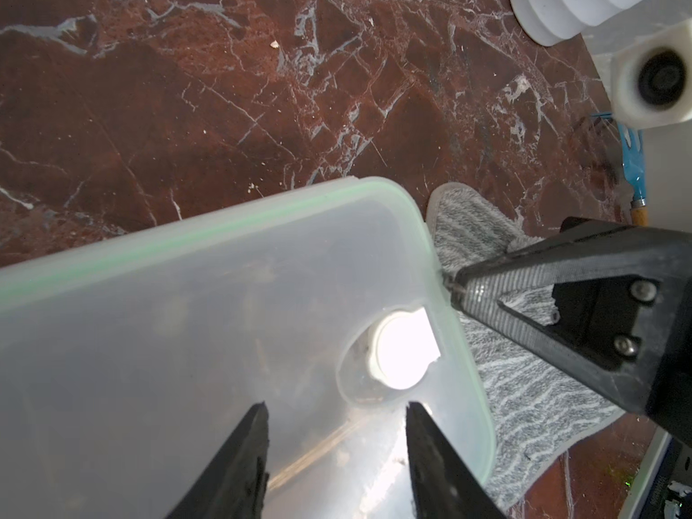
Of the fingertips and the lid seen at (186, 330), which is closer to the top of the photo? the lid seen at (186, 330)
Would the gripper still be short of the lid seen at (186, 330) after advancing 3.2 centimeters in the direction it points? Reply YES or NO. YES
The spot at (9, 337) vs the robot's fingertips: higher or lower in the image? higher
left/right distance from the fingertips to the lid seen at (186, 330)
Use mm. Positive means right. -78
